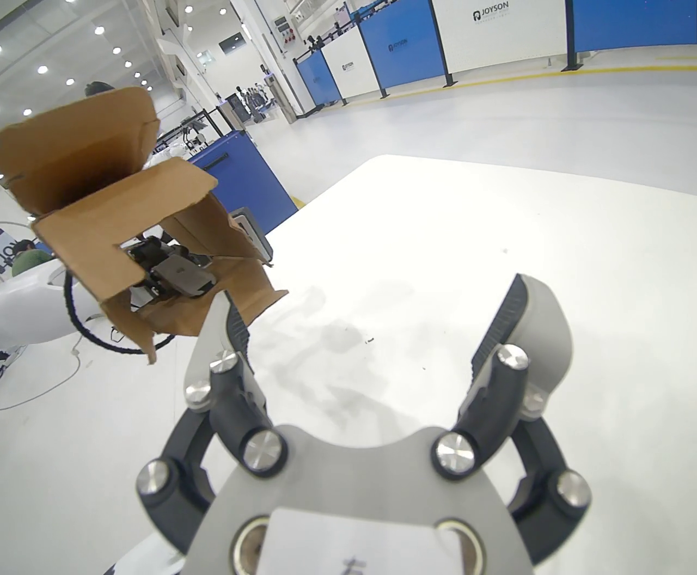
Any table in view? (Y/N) Y.
